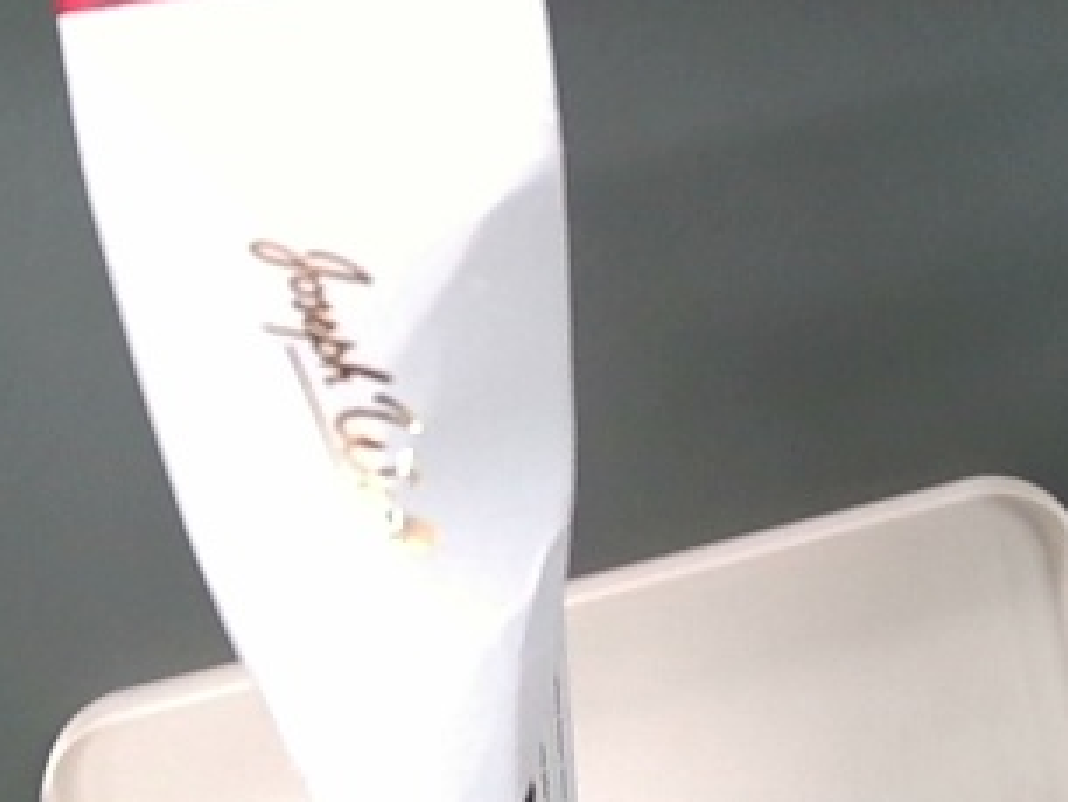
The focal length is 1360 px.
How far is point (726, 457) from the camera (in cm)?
44.7
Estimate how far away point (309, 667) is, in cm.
10.9
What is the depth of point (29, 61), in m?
0.423
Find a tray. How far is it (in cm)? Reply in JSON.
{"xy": [877, 730], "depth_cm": 45.7}
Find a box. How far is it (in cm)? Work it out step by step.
Position in the image: (334, 415)
Opposite edges: (154, 434), (572, 366)
Apparent span = sqrt((572 - 154)^2 + (434 - 366)^2) = 423 px
Real span: about 3.4 cm
Distance from the camera = focal length * real span / apparent span = 1360 * 3.4 / 423 = 10.9 cm
